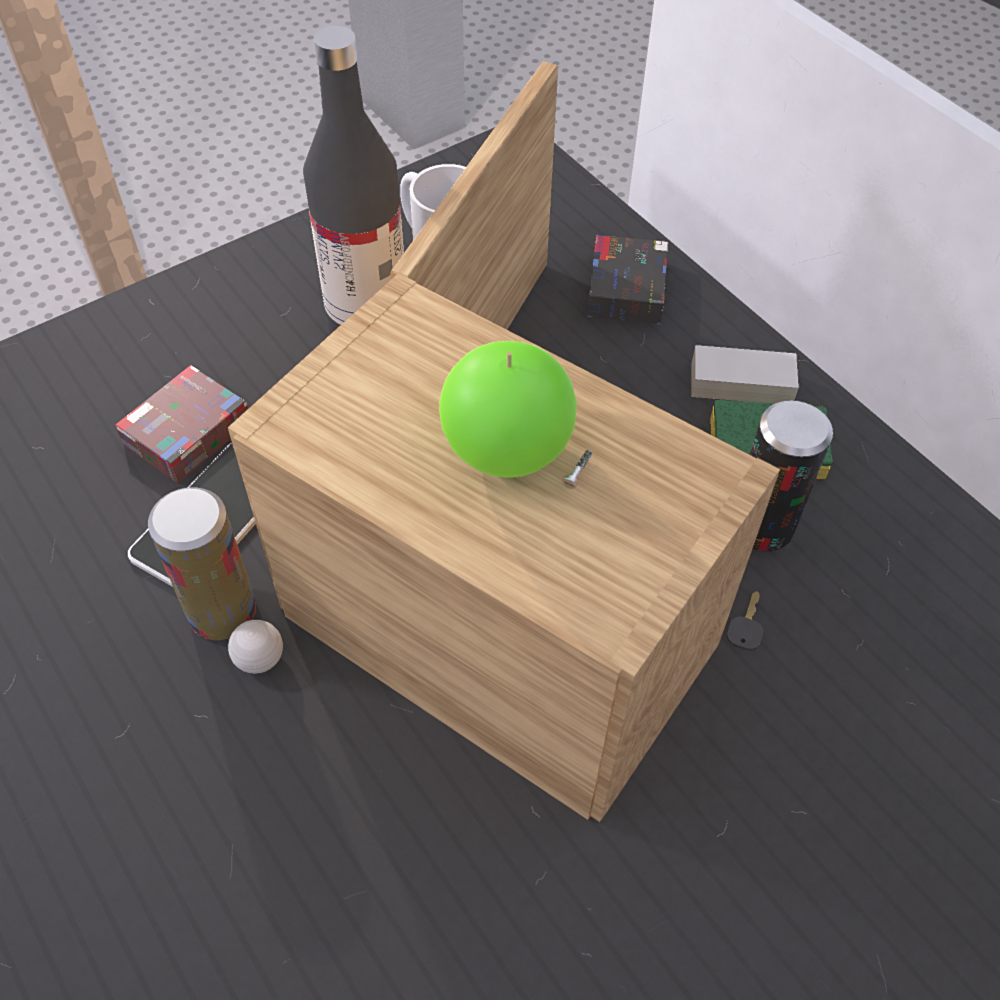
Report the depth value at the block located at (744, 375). 99.8 cm
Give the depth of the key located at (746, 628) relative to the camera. 87.1 cm
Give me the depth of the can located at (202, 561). 77.3 cm
